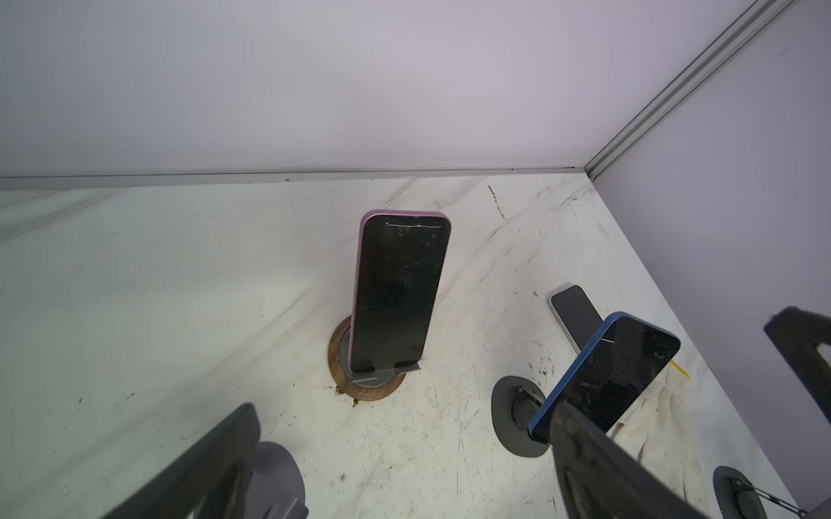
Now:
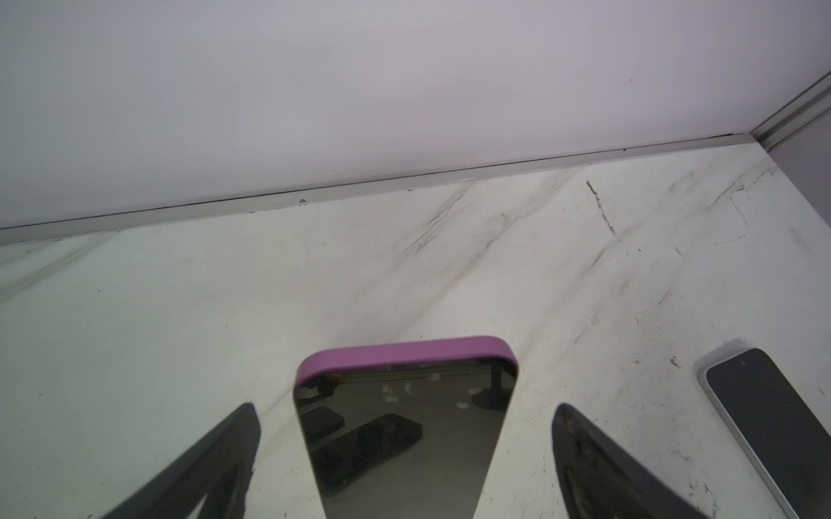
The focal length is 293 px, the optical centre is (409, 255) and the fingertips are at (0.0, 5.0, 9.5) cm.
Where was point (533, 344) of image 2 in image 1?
[455, 282]
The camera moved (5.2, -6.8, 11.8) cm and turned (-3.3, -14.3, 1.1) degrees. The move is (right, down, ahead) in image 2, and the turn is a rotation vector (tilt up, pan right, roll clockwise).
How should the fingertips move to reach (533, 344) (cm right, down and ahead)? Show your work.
Match in image 1: (455, 282)
Lens distortion: small
Corrected for the turn = (455, 282) rotated by (3.3, 14.3, -1.1) degrees = (535, 265)
Disparity in y = 265 − 344 = -79 px
Pixels from centre = 265 − 255 = 10 px
Depth = (focal length × move down − pixels from centre × move ahead) ÷ disparity = (293 × (-6.8) − 10 × 11.8) ÷ (-79) = (-1992.4 − 118) ÷ (-79) = -2110.4 ÷ (-79) = 26.7 cm
Right of the camera ≈ 11.3 cm
Down from the camera ≈ 7.7 cm
From the fingertips = (right, down, depth) − fingertips = (11.3, 7.7, 26.7) − (0.0, 5.0, 9.5) = (11.3, 2.7, 17.2) cm
Is that point where the fingertips would close? no
